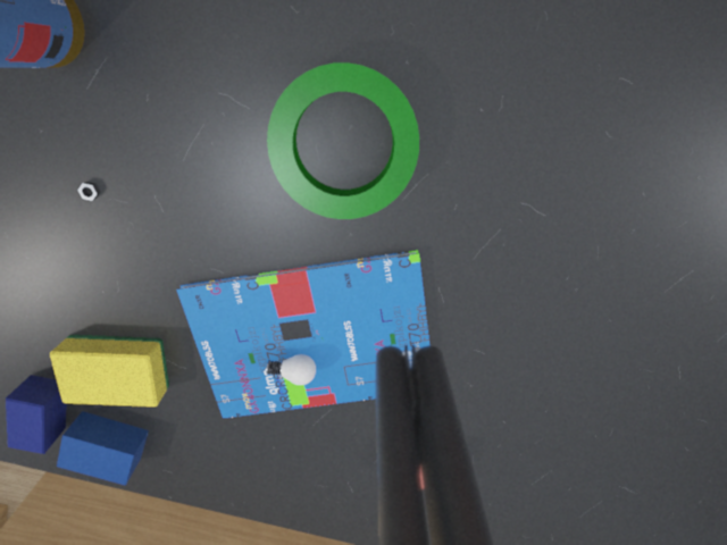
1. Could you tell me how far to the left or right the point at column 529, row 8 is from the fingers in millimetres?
right by 106 mm
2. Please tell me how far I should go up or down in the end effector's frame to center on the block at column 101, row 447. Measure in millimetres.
down by 267 mm
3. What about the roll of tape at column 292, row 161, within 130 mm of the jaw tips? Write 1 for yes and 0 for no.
0
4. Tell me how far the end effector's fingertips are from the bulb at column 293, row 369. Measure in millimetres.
around 312 mm
